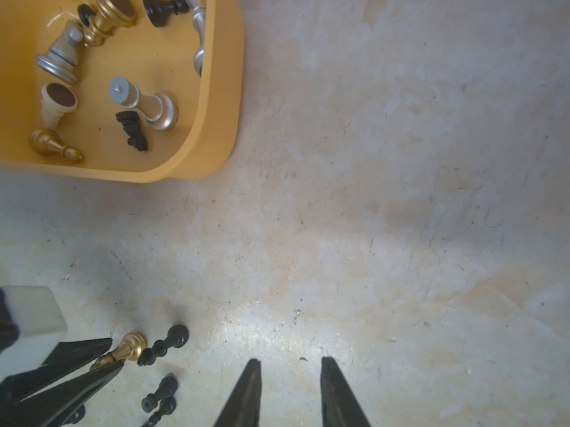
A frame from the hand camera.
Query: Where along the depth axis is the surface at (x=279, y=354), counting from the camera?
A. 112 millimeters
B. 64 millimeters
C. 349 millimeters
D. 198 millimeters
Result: D. 198 millimeters
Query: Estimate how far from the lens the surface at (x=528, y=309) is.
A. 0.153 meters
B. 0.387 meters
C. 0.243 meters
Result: A. 0.153 meters
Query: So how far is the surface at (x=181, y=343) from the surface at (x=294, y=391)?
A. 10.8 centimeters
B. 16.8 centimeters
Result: A. 10.8 centimeters
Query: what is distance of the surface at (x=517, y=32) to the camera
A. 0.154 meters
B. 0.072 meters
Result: A. 0.154 meters
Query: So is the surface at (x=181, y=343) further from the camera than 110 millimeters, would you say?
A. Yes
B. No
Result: A. Yes
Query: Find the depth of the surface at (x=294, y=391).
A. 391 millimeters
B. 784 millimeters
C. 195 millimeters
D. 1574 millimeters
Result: C. 195 millimeters
